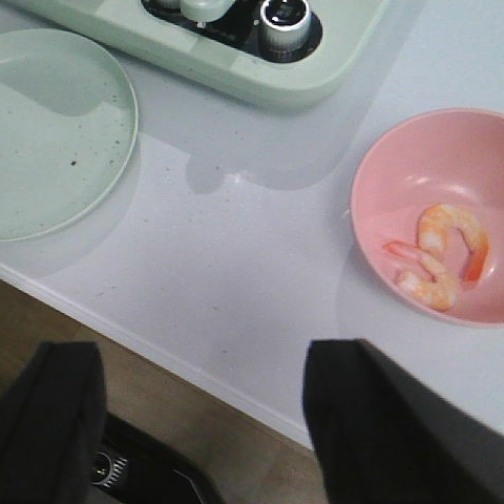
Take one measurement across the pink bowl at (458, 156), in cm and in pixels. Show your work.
Physical size ≈ 12.5 cm
Edge pixels: (441, 110), (441, 317)
Size in pixels = 317 - 110 = 207 px
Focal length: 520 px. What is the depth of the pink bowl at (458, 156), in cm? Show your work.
Distance from the camera = focal length × physical size / size in pixels = 520 × 12.5 / 207 = 31.4 cm
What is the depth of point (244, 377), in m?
0.332
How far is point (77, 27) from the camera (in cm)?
40.3
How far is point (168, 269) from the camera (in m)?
0.361
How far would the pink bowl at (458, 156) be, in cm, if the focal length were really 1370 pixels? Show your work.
Distance from the camera = focal length × physical size / size in pixels = 1370 × 12.5 / 207 = 82.7 cm
